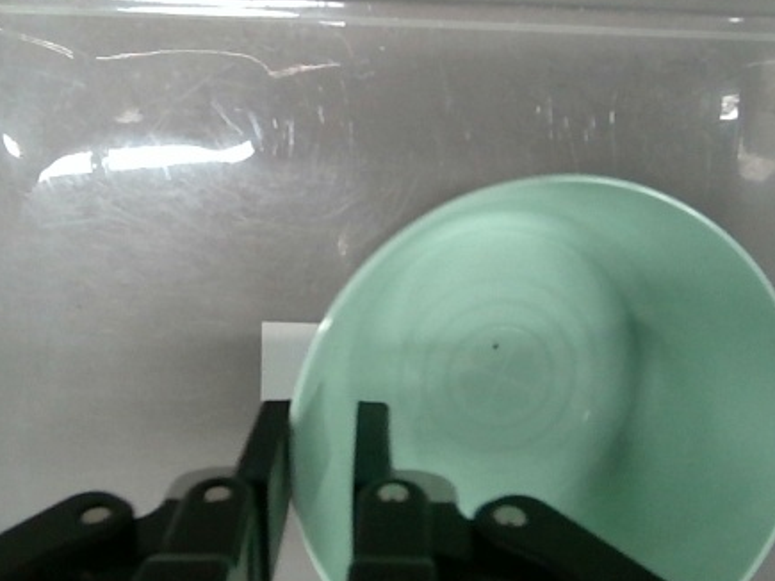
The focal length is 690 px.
**Quick one: in the image, is the bowl at (574, 382) right of the white label at (285, 348) or left of it?**
right

**Is 10 centimetres forward too short, in the sense that the gripper's fingertips would stop short of the bowl at (574, 382)? Return a boolean.**
false

**To steer the gripper toward the white label at (285, 348), which vertical direction in the image is correct?**
up

